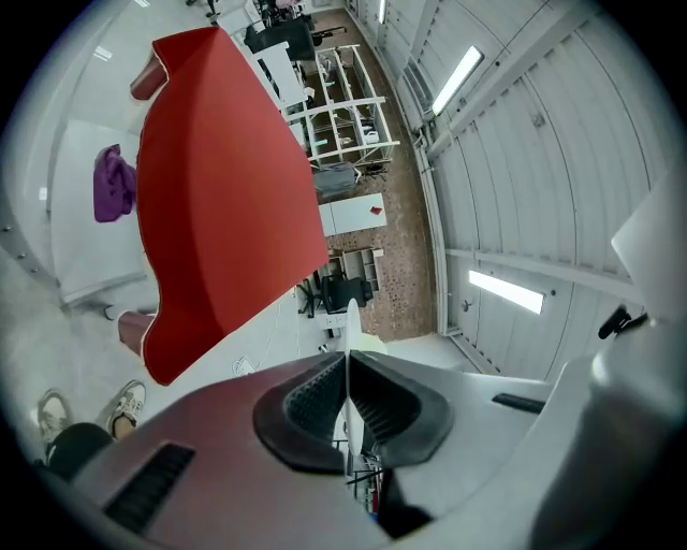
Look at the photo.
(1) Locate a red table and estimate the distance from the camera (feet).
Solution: (220,216), 0.6 ft
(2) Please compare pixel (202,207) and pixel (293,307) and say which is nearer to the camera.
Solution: pixel (202,207)
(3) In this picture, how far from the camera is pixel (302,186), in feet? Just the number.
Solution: 1.9
